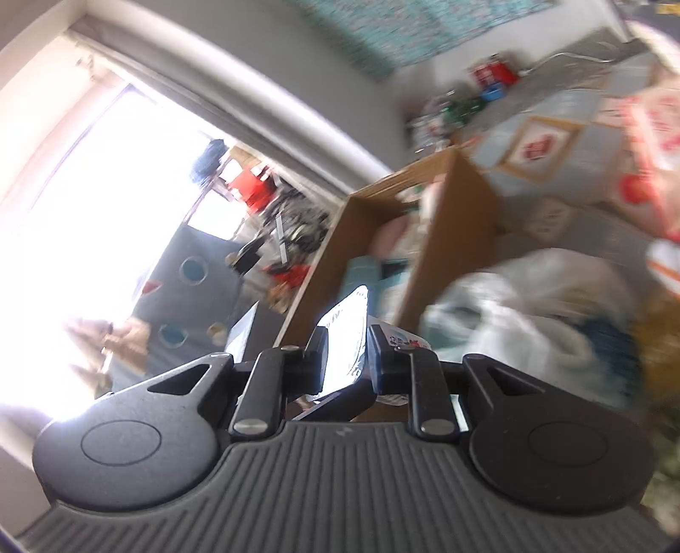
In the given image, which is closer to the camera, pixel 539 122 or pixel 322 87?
pixel 539 122

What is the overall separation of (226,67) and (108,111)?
225.4 cm

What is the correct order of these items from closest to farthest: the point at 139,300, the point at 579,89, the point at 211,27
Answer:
the point at 579,89 < the point at 211,27 < the point at 139,300

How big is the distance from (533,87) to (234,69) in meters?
1.618

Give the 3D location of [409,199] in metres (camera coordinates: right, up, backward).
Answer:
(0.115, 0.118, -0.560)

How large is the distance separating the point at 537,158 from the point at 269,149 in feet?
5.609

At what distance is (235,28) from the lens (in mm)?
1443

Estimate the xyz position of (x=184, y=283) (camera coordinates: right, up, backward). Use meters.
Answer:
(-1.394, -0.150, -2.525)

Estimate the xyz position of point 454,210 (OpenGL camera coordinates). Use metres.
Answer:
(0.134, 0.068, -0.377)

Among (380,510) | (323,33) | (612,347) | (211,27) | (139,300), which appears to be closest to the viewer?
(380,510)

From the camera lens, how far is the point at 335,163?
1.874 metres

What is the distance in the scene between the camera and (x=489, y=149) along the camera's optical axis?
1.706ft

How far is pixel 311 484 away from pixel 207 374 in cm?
4.5

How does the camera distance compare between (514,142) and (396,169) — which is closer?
(514,142)

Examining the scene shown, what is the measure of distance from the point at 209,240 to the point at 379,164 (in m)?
1.752

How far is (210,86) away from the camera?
63.11 inches

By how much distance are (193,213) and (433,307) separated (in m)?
2.984

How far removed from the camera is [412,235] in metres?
0.536

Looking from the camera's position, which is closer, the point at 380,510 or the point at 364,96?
the point at 380,510

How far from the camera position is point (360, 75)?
1831mm

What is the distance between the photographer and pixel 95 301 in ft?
7.315

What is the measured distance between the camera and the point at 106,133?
2497 millimetres

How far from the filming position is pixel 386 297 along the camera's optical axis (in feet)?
1.688
